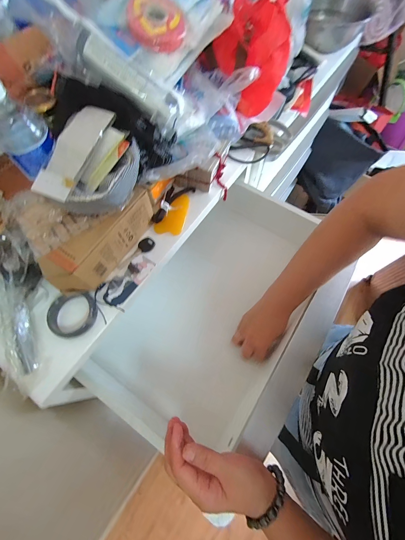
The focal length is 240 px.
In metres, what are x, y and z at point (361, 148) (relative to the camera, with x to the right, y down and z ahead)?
(0.671, -0.513, 1.002)

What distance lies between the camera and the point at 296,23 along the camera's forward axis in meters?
0.455

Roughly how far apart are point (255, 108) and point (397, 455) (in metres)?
0.549

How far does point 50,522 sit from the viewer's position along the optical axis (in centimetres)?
23.2

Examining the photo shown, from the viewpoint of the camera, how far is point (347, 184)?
44.28 inches

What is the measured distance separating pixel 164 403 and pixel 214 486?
0.785 ft

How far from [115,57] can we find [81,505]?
0.541 meters

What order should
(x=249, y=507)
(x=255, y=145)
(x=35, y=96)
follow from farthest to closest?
(x=255, y=145)
(x=35, y=96)
(x=249, y=507)

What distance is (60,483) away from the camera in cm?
27.6

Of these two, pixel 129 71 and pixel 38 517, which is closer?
pixel 38 517

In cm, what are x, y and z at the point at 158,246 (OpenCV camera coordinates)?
(-7.9, -4.3, 42.3)

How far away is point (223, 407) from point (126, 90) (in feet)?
1.895

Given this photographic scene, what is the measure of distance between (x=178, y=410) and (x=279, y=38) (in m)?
0.682

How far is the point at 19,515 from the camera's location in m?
0.223

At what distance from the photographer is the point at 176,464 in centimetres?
26.9

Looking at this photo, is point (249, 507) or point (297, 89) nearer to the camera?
point (249, 507)

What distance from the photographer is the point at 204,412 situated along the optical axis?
19.07 inches

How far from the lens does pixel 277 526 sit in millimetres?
271

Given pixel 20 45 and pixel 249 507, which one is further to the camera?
pixel 20 45

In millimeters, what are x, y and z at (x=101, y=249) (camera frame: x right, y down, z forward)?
(-146, -30, 345)

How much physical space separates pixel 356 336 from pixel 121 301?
324 mm

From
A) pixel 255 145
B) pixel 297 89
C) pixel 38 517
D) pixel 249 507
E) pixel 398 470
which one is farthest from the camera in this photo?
pixel 297 89

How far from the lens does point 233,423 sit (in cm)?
47.9
